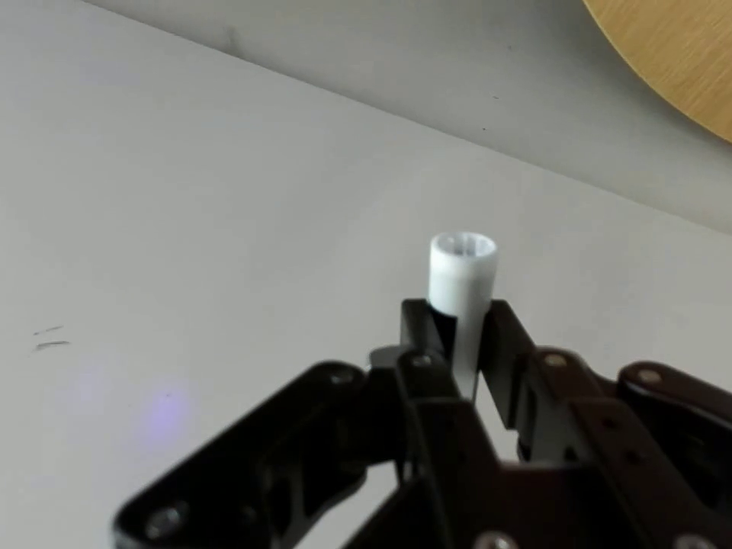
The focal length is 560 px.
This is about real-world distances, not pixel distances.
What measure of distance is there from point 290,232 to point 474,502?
30.4 cm

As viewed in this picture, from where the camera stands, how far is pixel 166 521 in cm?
8.1

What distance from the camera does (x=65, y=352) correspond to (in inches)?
11.48

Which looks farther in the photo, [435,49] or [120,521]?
[435,49]

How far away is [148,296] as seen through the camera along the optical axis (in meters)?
0.320

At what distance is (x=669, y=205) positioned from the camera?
1.677ft

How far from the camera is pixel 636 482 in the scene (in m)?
0.083

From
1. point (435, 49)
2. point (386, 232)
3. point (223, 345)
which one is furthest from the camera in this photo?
point (435, 49)

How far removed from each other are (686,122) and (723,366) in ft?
1.007

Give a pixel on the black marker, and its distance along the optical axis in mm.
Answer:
(462,279), 157 mm

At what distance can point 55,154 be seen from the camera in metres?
0.368

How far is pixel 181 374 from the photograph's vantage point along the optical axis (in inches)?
11.67

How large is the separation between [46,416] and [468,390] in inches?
8.51

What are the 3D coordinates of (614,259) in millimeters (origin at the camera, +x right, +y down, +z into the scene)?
(179, -11, 409)

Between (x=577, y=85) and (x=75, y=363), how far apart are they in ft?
1.738

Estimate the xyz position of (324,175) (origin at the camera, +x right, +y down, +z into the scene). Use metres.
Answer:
(-0.030, -0.072, 0.404)

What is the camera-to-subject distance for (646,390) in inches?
4.61

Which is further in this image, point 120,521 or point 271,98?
point 271,98
